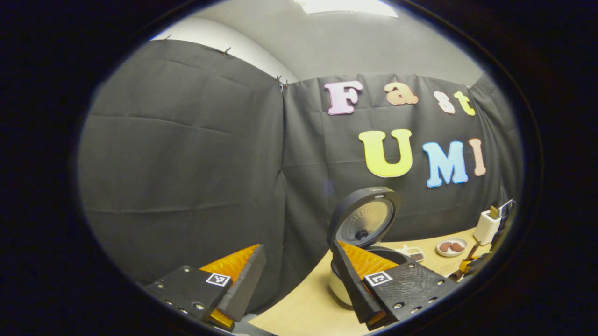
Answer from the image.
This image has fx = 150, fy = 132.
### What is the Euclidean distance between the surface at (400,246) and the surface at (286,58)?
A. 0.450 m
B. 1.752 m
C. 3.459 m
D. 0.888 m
C.

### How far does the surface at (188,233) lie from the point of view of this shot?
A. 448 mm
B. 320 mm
A.

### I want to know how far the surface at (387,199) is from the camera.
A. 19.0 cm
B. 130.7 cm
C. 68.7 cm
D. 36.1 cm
D.

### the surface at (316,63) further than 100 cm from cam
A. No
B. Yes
B.

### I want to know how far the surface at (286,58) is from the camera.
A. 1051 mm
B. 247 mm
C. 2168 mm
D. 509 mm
C.

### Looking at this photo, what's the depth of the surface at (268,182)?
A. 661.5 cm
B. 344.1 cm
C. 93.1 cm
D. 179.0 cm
C.

